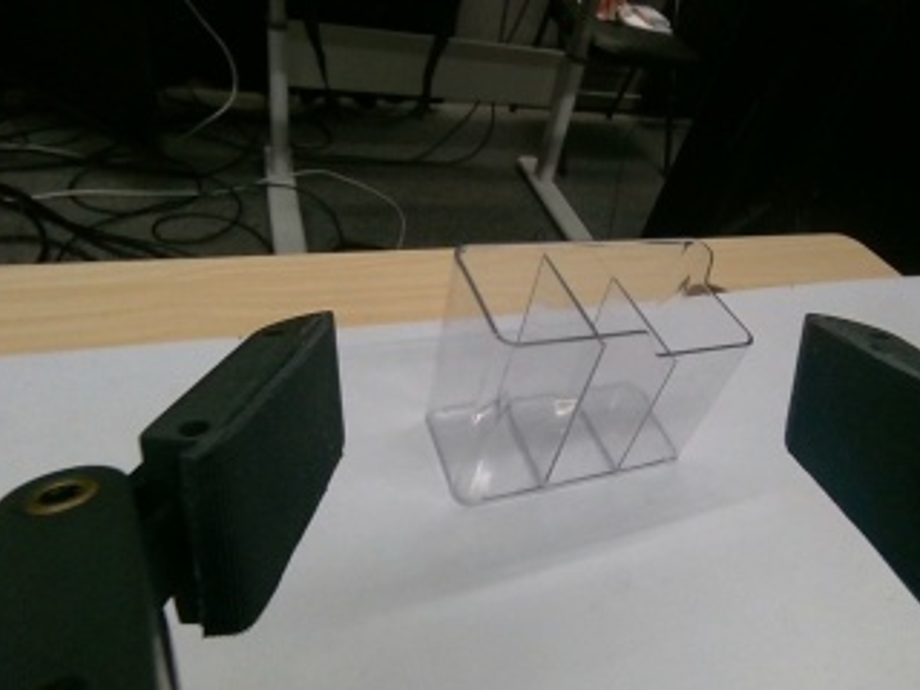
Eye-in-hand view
Width across the organizer, please.
Answer:
5 in
